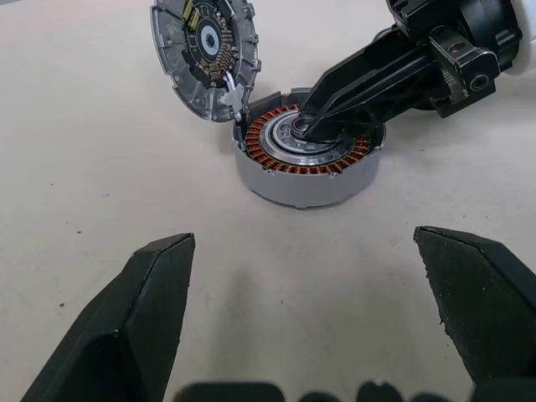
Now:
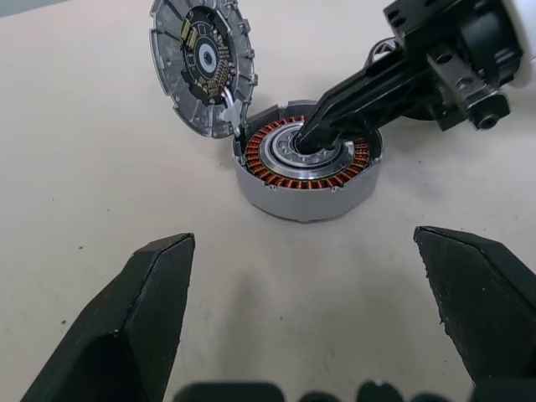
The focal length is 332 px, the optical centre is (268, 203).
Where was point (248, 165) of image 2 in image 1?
[247, 150]
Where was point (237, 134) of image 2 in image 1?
[238, 119]
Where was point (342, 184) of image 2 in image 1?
[340, 171]
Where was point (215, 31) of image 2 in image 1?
[219, 13]
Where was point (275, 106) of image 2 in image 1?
[278, 93]
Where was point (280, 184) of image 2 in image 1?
[278, 169]
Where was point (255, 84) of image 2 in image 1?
[259, 70]
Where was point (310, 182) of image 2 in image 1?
[309, 168]
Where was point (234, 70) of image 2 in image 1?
[237, 55]
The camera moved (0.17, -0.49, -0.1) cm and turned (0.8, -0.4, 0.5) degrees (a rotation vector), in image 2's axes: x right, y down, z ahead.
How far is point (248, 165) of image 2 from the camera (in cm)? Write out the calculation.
Same point in image 1: (247, 150)
Lens distortion: small
With the camera's turn undone = (247, 150) rotated by (-0.8, 0.4, -0.5) degrees = (249, 155)
Disparity in y = 155 − 165 = -10 px
Pixels from centre = 155 − 203 = -48 px
Depth = (focal length × move down − pixels from centre × move ahead) ÷ disparity = (332 × (-0.49) − (-48) × (-0.1)) ÷ (-10) = (-162.68 − 4.8) ÷ (-10) = -167.48 ÷ (-10) = 16.7 cm
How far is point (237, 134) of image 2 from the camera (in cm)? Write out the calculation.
Same point in image 1: (238, 119)
Lens distortion: small
With the camera's turn undone = (238, 119) rotated by (-0.8, 0.4, -0.5) degrees = (240, 124)
Disparity in y = 124 − 134 = -10 px
Pixels from centre = 124 − 203 = -79 px
Depth = (focal length × move down − pixels from centre × move ahead) ÷ disparity = (332 × (-0.49) − (-79) × (-0.1)) ÷ (-10) = (-162.68 − 7.9) ÷ (-10) = -170.58 ÷ (-10) = 17.1 cm
